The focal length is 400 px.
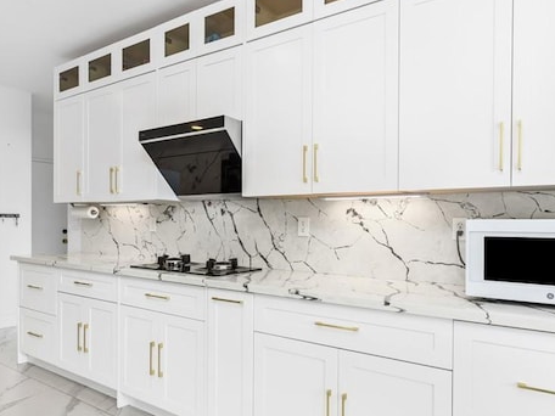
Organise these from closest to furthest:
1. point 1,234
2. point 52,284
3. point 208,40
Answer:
point 208,40
point 52,284
point 1,234

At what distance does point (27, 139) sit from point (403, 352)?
4.94 meters

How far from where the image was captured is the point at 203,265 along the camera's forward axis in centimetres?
277

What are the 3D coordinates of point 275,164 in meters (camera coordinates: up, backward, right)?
(0.23, -2.23, -0.01)

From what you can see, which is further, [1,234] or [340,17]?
[1,234]

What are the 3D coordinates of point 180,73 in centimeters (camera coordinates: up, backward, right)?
(87, -268, -63)

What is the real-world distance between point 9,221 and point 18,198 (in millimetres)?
290

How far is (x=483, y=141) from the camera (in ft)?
5.45

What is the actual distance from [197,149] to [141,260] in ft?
4.50

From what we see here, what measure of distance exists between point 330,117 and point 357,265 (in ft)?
2.77

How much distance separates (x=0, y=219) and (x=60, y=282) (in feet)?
7.12

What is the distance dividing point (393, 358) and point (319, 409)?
1.44 feet

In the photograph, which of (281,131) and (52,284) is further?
(52,284)

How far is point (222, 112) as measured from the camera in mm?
2459

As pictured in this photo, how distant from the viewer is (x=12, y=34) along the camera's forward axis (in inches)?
130

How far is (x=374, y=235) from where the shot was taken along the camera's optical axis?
225 cm

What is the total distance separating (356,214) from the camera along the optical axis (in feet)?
7.63

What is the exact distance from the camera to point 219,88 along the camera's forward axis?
2.48 metres

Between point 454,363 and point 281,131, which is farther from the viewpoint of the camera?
point 281,131

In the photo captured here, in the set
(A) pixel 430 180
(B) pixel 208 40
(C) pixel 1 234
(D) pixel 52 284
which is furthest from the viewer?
(C) pixel 1 234

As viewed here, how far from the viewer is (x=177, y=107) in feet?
8.85

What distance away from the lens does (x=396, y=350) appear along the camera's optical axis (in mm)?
1562

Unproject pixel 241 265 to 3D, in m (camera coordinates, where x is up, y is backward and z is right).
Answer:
(-0.40, -2.77, -0.25)
